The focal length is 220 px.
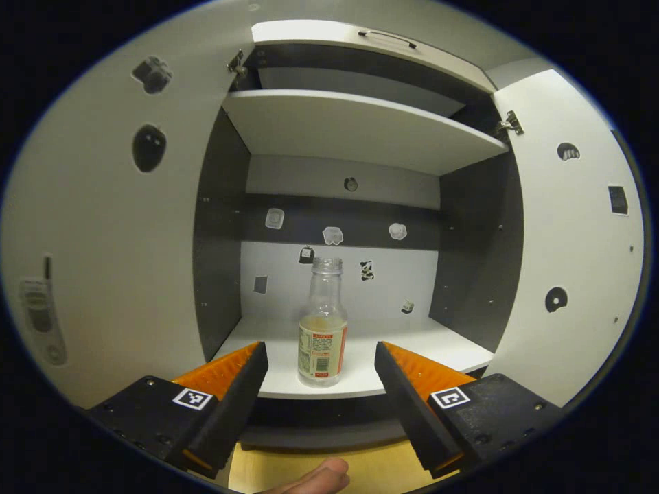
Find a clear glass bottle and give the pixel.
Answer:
[322, 322]

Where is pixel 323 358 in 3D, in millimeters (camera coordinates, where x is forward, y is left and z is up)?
(233, 6, -152)

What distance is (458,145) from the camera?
0.310 metres

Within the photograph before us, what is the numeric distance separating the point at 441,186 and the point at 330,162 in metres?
0.299

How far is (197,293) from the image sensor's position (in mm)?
233

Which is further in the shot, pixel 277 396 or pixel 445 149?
pixel 445 149

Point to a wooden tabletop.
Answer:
(377, 470)

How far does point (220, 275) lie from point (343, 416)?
42.9 centimetres

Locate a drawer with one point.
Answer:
(363,38)

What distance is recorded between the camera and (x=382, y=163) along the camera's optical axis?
1.577ft

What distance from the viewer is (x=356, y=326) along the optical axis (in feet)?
1.564

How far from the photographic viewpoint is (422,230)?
0.514 m

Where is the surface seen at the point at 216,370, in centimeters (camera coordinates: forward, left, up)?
(9.4, 6.4, -8.0)

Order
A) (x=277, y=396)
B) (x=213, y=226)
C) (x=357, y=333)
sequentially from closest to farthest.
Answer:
(x=277, y=396) → (x=213, y=226) → (x=357, y=333)

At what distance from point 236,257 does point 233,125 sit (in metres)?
0.292

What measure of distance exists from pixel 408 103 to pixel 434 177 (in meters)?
0.231

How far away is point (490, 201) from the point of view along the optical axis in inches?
13.26

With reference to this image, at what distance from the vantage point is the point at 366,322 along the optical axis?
0.501m

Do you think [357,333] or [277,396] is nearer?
[277,396]

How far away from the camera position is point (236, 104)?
22.8 cm
